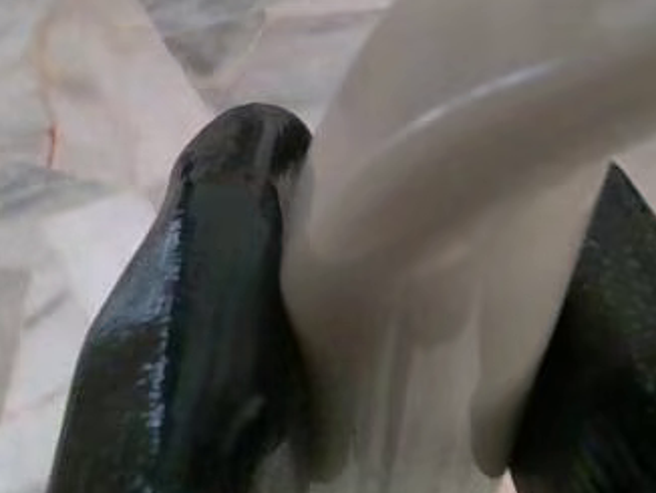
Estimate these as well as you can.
Question: Camera distance of the spot at [65, 306]?
Answer: about 94.8 cm

Question: Less than 3 cm between the lens and the spot at [568, 87]?
Answer: no

Question: What distance separates the spot at [355, 353] from the camera?
Answer: about 6.5 cm

Question: Estimate how far from the lens the spot at [268, 300] is.
Answer: about 6.4 cm

Question: Can you measure the spot at [570, 308] to the spot at [268, 300]?
Answer: about 2.5 cm

Question: What's the z-distance of the spot at [570, 308] from the camera?
Answer: about 6.9 cm

Question: Length of the straight line joining the spot at [355, 353] and the spot at [568, 87]?
Answer: about 2.9 cm

